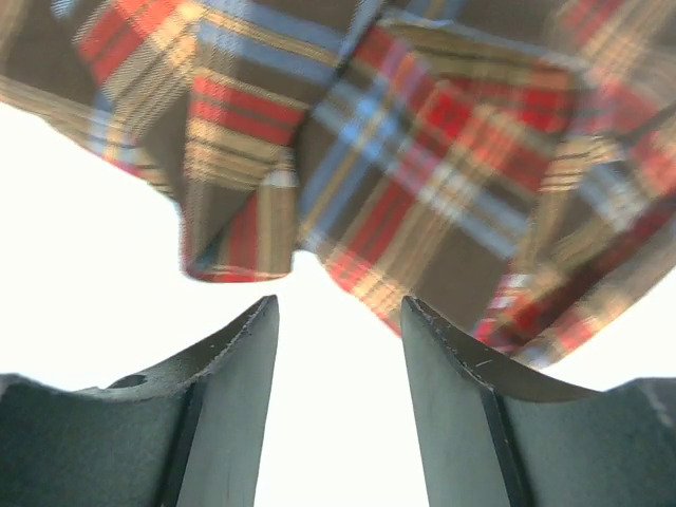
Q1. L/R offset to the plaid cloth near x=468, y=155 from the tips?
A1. I'd say 6.6 cm right.

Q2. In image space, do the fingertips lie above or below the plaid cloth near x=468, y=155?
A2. In the picture, the fingertips are below the plaid cloth near x=468, y=155.

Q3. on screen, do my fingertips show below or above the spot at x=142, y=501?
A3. The fingertips appear above the spot at x=142, y=501 in the image.

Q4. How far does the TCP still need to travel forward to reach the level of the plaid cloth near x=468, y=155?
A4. Close to 9.1 cm.

